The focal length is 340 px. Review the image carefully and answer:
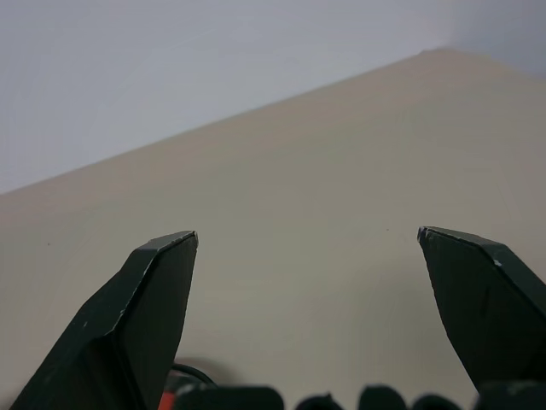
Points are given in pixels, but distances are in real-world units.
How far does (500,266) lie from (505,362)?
0.064 ft

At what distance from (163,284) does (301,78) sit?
571mm

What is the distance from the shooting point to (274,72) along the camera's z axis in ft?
1.90

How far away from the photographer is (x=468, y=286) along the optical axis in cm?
7.8

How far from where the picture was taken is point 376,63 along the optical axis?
0.58 m

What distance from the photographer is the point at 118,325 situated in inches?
2.29

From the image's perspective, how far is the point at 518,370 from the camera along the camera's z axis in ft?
0.21

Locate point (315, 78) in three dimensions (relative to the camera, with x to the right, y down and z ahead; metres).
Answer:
(0.082, -0.223, 0.589)

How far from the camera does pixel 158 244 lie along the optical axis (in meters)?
0.08

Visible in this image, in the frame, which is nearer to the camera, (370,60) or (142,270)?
(142,270)

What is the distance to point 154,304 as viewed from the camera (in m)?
0.07

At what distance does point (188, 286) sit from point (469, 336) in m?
0.07

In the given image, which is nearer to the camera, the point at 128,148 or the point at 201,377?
the point at 201,377

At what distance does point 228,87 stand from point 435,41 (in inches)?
14.24

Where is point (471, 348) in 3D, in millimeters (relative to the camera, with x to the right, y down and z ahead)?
(47, 33, 77)

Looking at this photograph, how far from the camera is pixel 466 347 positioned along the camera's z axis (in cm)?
7.9

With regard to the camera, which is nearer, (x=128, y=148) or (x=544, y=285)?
(x=544, y=285)

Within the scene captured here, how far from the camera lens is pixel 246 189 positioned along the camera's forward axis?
1.366 ft

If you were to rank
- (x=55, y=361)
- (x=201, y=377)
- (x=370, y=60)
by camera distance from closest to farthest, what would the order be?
(x=55, y=361) < (x=201, y=377) < (x=370, y=60)

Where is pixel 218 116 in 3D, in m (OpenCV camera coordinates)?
(-0.091, -0.163, 0.619)

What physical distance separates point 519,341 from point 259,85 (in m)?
0.58

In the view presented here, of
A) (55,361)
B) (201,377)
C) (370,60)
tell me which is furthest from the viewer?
(370,60)
